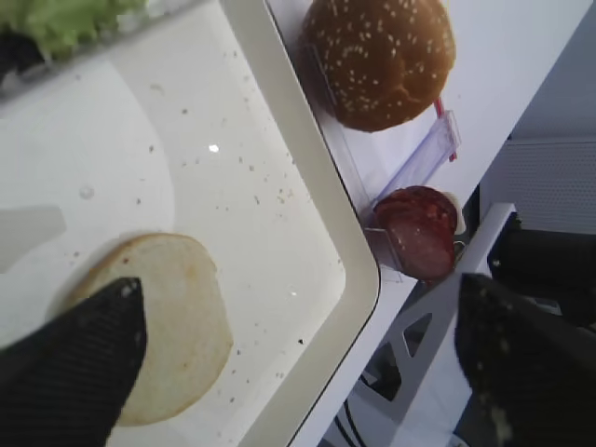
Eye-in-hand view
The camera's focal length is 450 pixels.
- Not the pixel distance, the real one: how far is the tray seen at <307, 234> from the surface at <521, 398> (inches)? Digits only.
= 9.0
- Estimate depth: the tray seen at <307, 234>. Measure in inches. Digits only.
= 12.0
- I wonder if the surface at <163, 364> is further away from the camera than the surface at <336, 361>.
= No.
